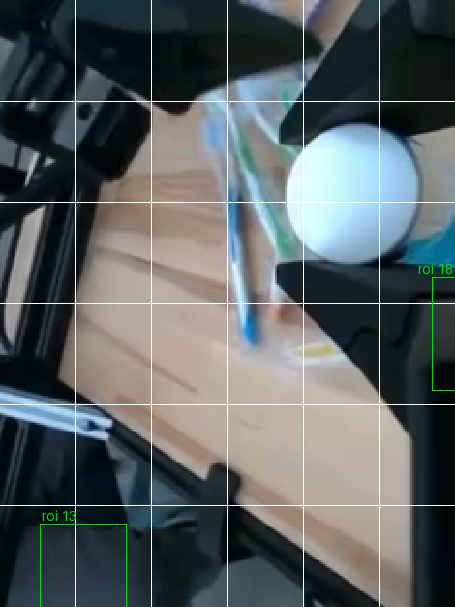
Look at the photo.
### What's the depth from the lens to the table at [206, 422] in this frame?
16.4 in

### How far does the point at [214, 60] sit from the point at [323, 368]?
9.1 in

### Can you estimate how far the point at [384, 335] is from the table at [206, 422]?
14.2 in

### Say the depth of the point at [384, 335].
2.6 in

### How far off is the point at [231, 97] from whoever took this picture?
16.5 in

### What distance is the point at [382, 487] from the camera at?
12.5 in

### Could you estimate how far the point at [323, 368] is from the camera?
13.8 in

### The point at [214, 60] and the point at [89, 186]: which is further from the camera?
The point at [89, 186]

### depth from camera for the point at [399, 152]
3.3 in

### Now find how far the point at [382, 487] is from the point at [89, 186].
15.4 in

